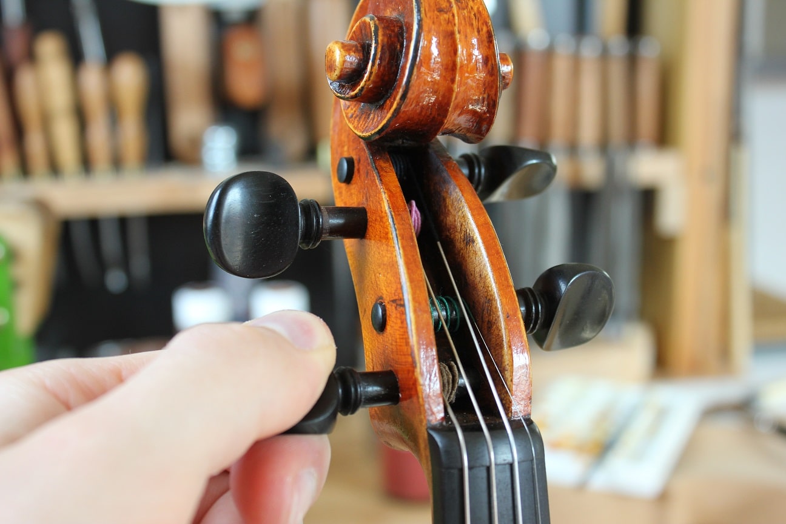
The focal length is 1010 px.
I'm about to grab the wooden tool handle at (58, 100). How wide is it, in centimetres? Leave out the unit. 2.6
Work out which of the wooden tool handle at (58, 100) and the hand tool at (619, 188) is closer to the camera. wooden tool handle
Estimate the actual length of the hand tool at (619, 188). [centimetres] Leave out the unit. 26.8
Need depth of the blurred bottle at (278, 298) from the camera. [centimetres] Leave out the unit. 80.1
How long is the wooden tool handle at (58, 100) physically, in centimetres? Leave out the unit. 11.2
